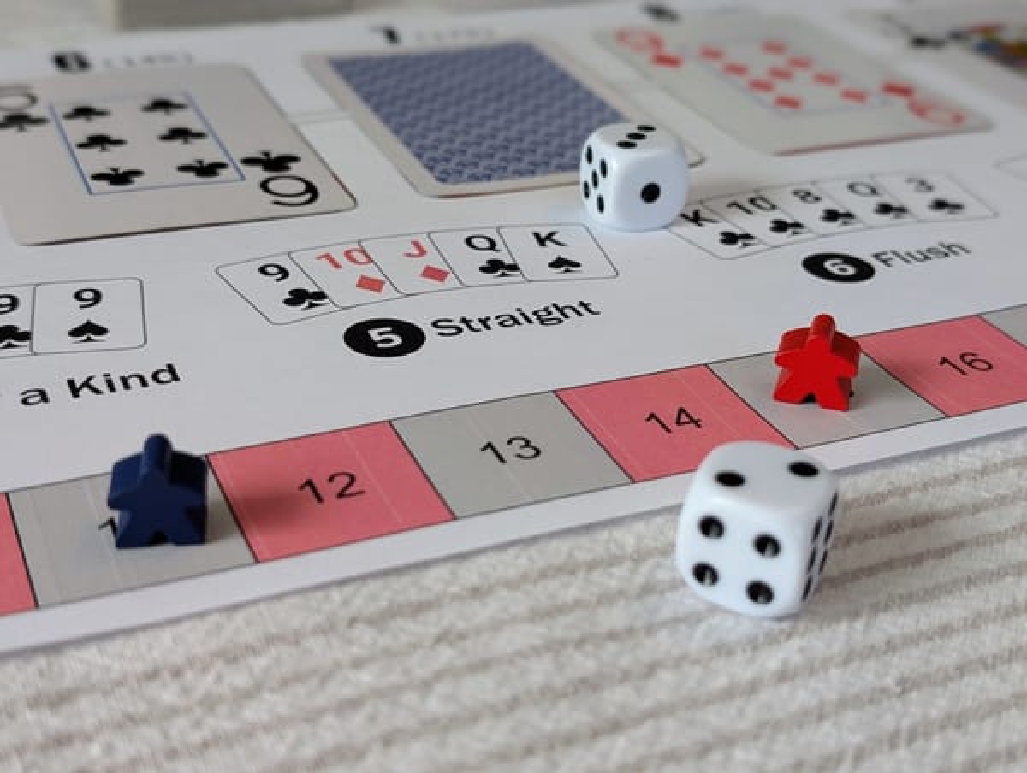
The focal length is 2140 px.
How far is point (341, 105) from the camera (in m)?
0.429
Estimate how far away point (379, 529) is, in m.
0.299
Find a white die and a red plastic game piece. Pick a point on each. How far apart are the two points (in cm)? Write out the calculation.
White die: pixel (757, 529), depth ≈ 28.5 cm
Red plastic game piece: pixel (817, 365), depth ≈ 32.9 cm
Offset in the image plane ≈ 2.6 cm
Depth offset = 32.9 − 28.5 = 4.4 cm
Total distance = √(offset in the image plane² + depth offset²) = √(2.6² + 4.4²) = 5.1 cm
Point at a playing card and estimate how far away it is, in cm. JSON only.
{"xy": [784, 82], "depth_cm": 45.6}
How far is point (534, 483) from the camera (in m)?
0.310
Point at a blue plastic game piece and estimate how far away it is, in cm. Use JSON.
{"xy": [160, 496], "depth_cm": 28.9}
